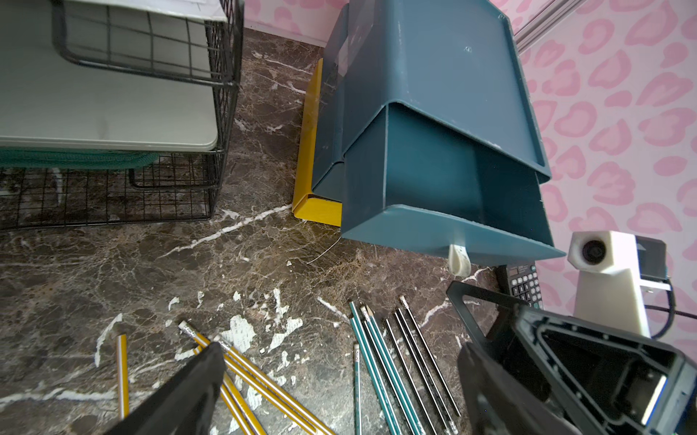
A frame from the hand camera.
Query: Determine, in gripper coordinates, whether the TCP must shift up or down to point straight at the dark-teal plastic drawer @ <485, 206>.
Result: down
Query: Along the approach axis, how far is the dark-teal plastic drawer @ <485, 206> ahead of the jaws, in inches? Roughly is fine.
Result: 7
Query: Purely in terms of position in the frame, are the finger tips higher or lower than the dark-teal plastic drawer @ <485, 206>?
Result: Lower.
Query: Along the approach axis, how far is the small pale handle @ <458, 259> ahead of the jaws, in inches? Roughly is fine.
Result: 4
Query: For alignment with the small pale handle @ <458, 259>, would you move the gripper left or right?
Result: right
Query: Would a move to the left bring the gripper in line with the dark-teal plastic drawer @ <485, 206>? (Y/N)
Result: N.
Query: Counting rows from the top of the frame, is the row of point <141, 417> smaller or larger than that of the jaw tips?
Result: Larger.
